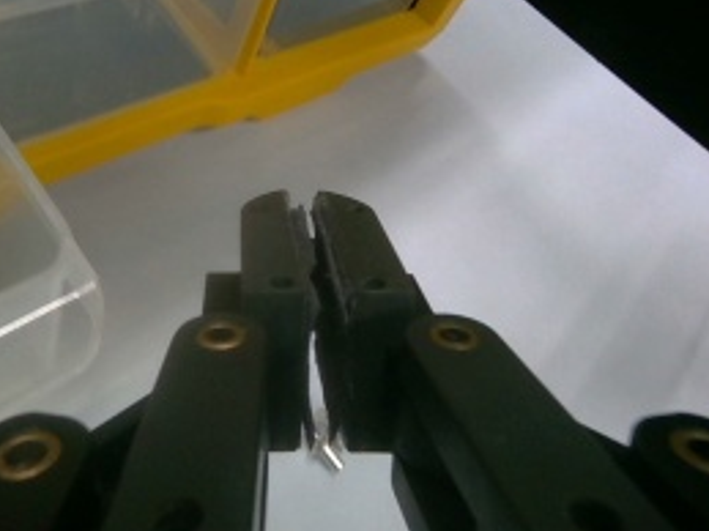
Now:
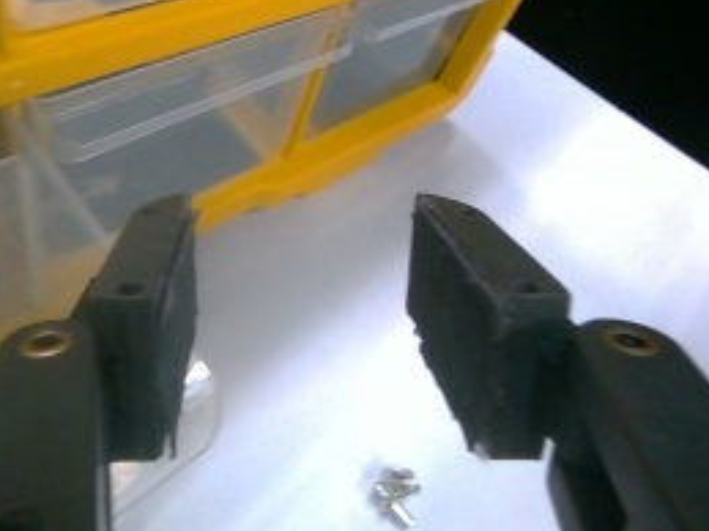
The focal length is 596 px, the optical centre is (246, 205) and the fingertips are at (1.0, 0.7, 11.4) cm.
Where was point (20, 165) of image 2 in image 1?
out of view
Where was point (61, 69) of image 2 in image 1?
out of view
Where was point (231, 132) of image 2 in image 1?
[176, 34]
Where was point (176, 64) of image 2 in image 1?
out of view
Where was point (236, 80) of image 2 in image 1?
out of view
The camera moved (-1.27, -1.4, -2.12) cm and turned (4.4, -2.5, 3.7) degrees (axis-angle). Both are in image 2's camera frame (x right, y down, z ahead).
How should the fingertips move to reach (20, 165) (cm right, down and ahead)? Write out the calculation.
In image 1: out of view, so can't triangulate
Depth ≈ 14.5 cm
Right of the camera = (x − centre x) × depth / focal length = (20 − 246) × 14.5 / 596 = -5.5 cm
Down from the camera = (y − centre y) × depth / focal length = (165 − 205) × 14.5 / 596 = -1.0 cm
From the fingertips = (right, down, depth) − fingertips = (-5.5, -1.0, 14.5) − (1.0, 0.7, 11.4) = (-6.5, -1.7, 3.1) cm
Between the fingers? no
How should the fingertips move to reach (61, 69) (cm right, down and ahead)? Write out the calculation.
In image 1: out of view, so can't triangulate
Depth ≈ 14.4 cm
Right of the camera = (x − centre x) × depth / focal length = (61 − 246) × 14.4 / 596 = -4.5 cm
Down from the camera = (y − centre y) × depth / focal length = (69 − 205) × 14.4 / 596 = -3.3 cm
From the fingertips = (right, down, depth) − fingertips = (-4.5, -3.3, 14.4) − (1.0, 0.7, 11.4) = (-5.5, -4.0, 3.0) cm
Between the fingers? no
